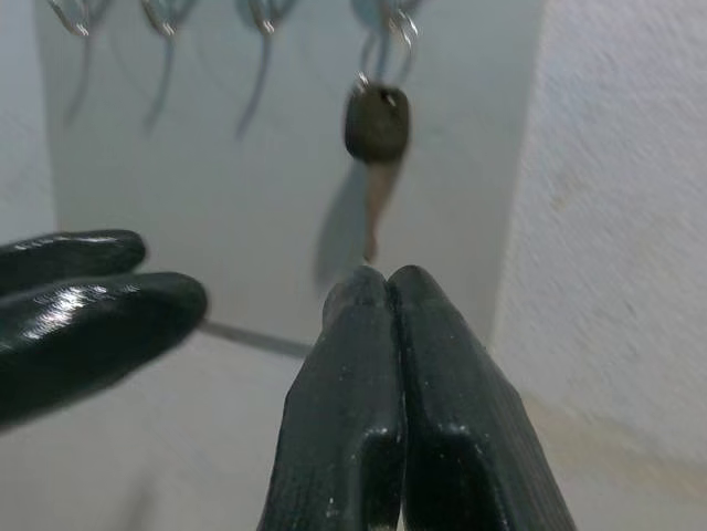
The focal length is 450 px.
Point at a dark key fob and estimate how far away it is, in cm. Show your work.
Pixel: (377, 129)
Edges: (377, 84), (377, 163)
Size in pixels = 163 − 84 = 79 px
Physical size ≈ 3.1 cm
Depth = focal length × physical size / size in pixels = 450 × 3.1 / 79 = 17.7 cm
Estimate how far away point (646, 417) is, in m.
0.186
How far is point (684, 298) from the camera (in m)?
0.172
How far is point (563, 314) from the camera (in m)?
0.189
